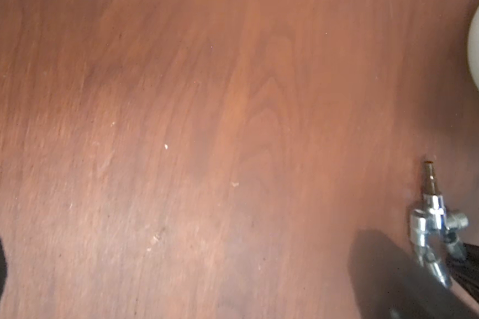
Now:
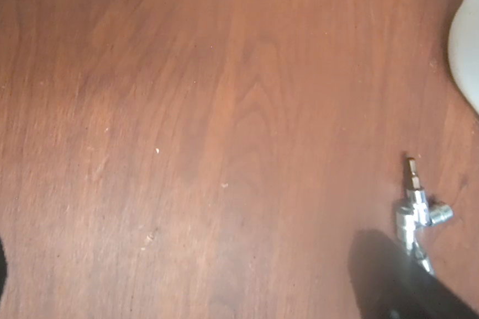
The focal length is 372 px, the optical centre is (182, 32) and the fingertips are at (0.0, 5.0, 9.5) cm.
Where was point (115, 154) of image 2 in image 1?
[121, 149]
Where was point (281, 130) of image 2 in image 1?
[294, 128]
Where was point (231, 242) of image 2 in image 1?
[241, 243]
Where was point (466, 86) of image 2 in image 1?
out of view
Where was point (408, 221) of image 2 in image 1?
[422, 224]
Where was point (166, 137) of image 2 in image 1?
[175, 132]
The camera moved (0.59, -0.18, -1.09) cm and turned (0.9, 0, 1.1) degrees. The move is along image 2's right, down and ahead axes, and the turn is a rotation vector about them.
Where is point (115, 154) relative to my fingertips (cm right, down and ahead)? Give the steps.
Match in image 1: (121, 149)
Lens distortion: small
Without the rotation = (121, 149) rotated by (-0.9, 0, -1.1) degrees = (123, 157)
Disparity in x = 123 − 115 = 8 px, too small to triangulate
Depth ≈ 17.9 cm
Right of the camera ≈ -3.2 cm
Down from the camera ≈ 5.5 cm
From the fingertips = (right, down, depth) − fingertips = (-3.2, 5.5, 17.9) − (0.0, 5.0, 9.5) = (-3.2, 0.5, 8.4) cm
Between the fingers? no
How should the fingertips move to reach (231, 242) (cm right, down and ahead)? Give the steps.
Match in image 1: (241, 243)
Lens distortion: small
Without the rotation = (241, 243) rotated by (-0.9, 0, -1.1) degrees = (246, 250)
Disparity in x = 246 − 231 = 15 px
Pixels from centre = 246 − 182 = 64 px
Depth = (focal length × move right − pixels from centre × move ahead) ÷ disparity = (372 × 0.59 − 64 × (-1.09)) ÷ 15 = (219.48 − (-69.76)) ÷ 15 = 289.24 ÷ 15 = 19.3 cm
Right of the camera ≈ 2.6 cm
Down from the camera ≈ 10.2 cm
From the fingertips = (right, down, depth) − fingertips = (2.6, 10.2, 19.3) − (0.0, 5.0, 9.5) = (2.6, 5.2, 9.8) cm
Between the fingers? no
